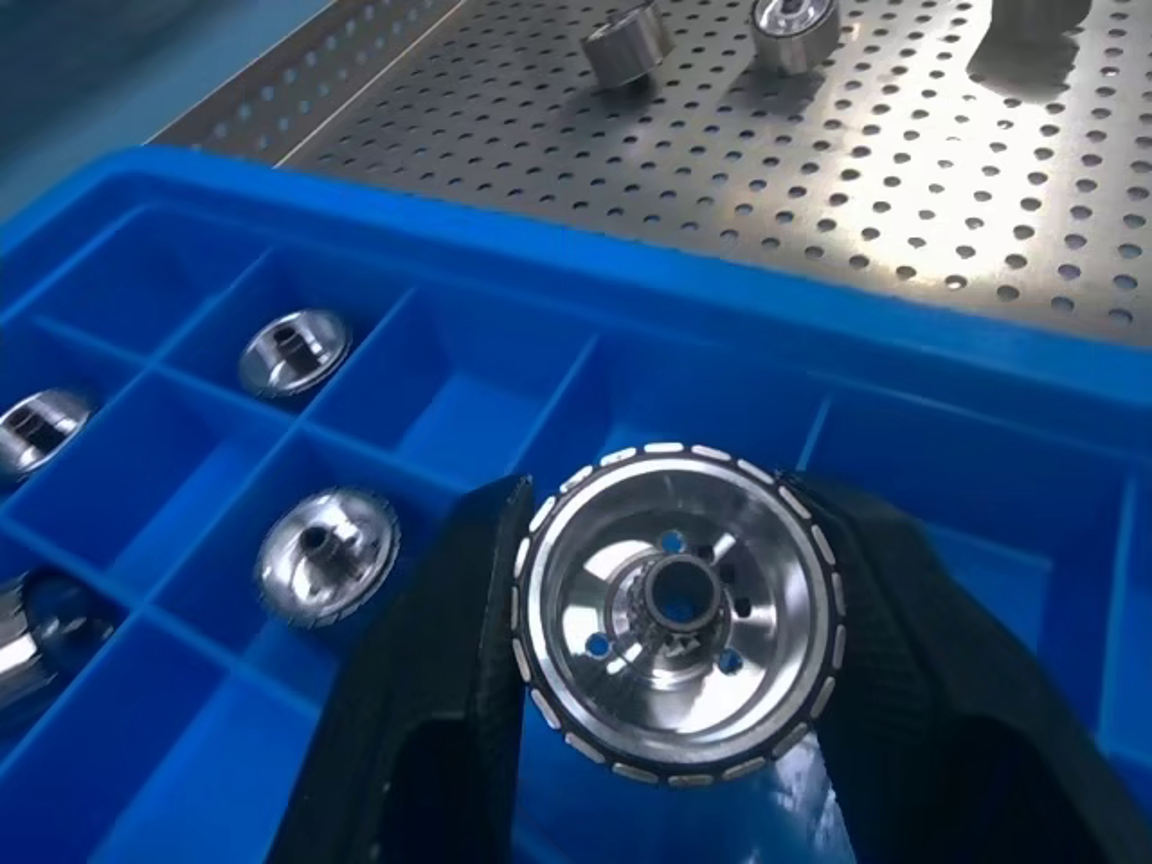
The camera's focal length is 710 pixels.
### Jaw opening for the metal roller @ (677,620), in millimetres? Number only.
36

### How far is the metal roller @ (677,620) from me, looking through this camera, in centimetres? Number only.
8.0

